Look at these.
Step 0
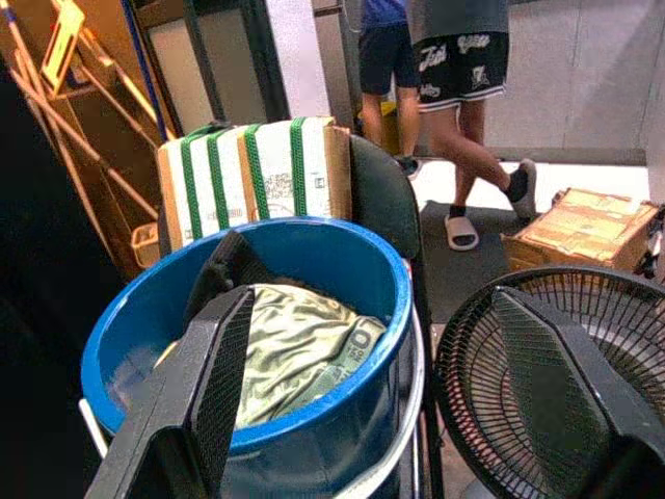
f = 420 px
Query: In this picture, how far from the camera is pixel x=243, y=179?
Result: about 523 mm
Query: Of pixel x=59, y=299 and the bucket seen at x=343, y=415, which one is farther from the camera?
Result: pixel x=59, y=299
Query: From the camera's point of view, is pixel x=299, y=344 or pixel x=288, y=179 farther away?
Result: pixel x=288, y=179
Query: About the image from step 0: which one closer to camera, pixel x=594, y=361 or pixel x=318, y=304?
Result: pixel x=594, y=361
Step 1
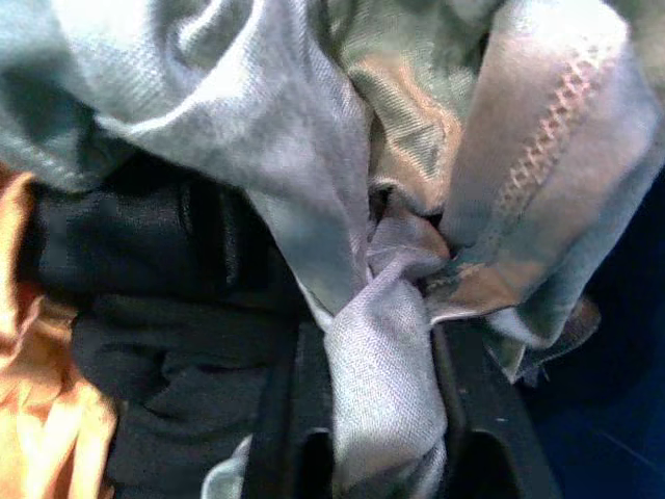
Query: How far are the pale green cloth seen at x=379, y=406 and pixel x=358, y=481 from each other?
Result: about 11 mm
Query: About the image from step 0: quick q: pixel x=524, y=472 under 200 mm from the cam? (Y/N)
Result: N
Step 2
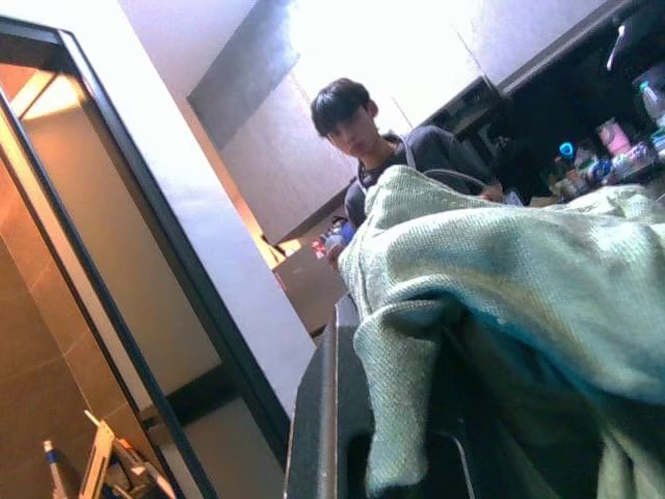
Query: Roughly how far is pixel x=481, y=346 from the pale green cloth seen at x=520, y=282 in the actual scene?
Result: about 12 mm
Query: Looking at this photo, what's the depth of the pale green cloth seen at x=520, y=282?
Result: about 64 mm
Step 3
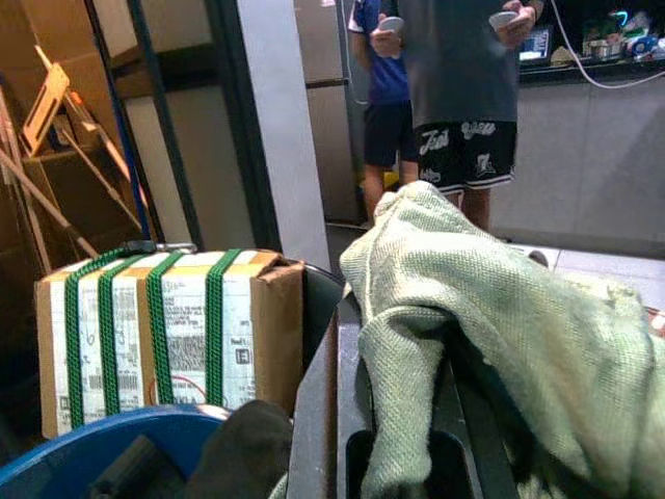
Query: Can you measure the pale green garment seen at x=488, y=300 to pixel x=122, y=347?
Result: about 387 mm
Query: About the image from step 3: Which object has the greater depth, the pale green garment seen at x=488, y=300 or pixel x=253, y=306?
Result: pixel x=253, y=306
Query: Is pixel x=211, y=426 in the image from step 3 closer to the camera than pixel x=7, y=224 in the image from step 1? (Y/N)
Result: N
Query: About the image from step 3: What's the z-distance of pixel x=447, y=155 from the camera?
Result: about 1065 mm
